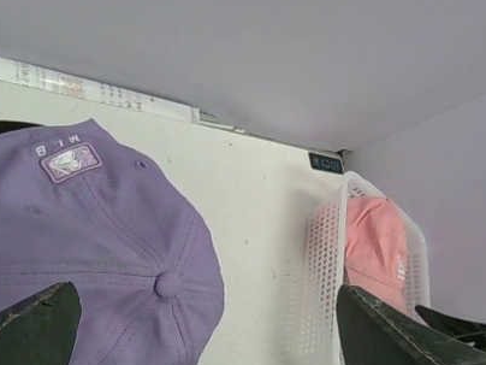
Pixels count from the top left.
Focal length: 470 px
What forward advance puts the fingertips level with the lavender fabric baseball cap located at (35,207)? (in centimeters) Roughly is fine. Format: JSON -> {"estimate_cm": 8}
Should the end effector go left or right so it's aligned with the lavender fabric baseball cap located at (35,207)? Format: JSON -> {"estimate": "left"}
